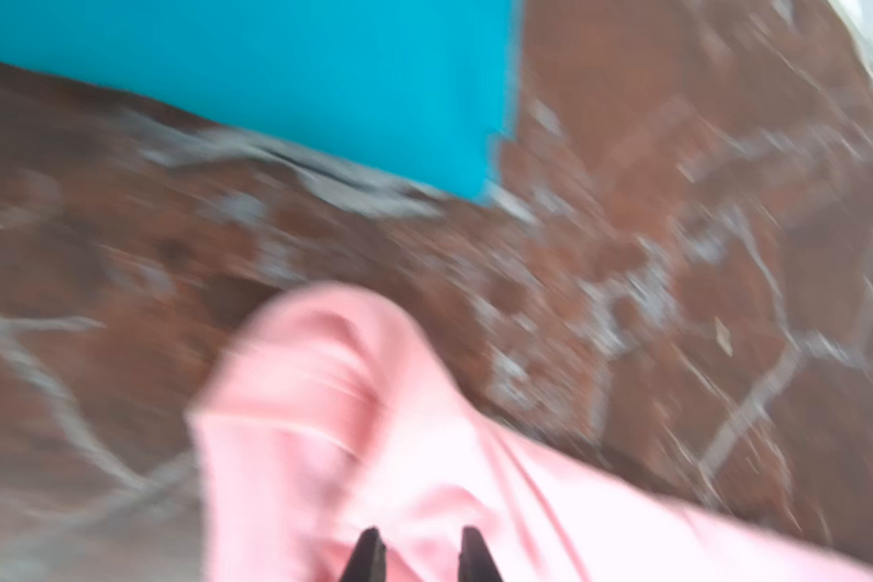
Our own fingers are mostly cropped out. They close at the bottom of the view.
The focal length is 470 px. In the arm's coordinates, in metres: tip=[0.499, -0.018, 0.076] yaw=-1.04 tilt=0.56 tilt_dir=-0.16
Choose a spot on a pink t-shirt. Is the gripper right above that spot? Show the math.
Pink t-shirt: pixel (625, 559)
Spot straight below the gripper: (351, 459)
Gap right in the image: about 0.114 m
Gap up in the image: about -0.059 m
Image right, in the arm's axes = (cos(yaw), sin(yaw)) = (cos(-1.04), sin(-1.04)) = (0.506, -0.862)
Image up, in the arm's axes = (-sin(yaw), cos(yaw)) = (0.862, 0.506)
Move = gap right * image right + gap up * image up = 0.114 * (0.506, -0.862) + (-0.059) * (0.862, 0.506) = (0.007, -0.128) m
Goal = tip + move = (0.499, -0.018) + (0.007, -0.128) = (0.506, -0.146) m
Distance to move = sqrt(0.007^2 + (-0.128)^2) = 0.128 m
Lined up (within 0.02 m)? 0.128 >= 0.02, so no
